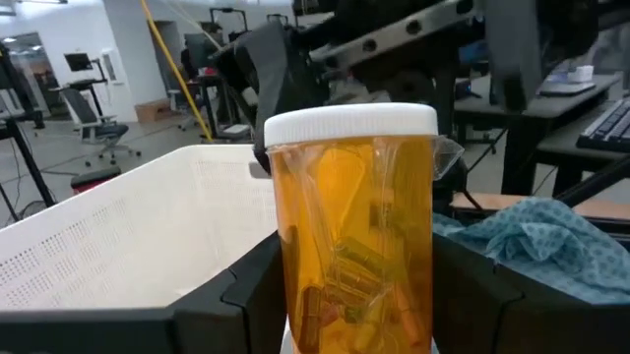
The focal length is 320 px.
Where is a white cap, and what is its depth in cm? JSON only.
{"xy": [370, 119], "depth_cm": 7.5}
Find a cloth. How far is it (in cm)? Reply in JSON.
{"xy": [536, 237], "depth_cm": 44.4}
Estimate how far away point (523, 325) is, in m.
0.053
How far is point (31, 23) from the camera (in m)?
4.528
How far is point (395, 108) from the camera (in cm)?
7.6
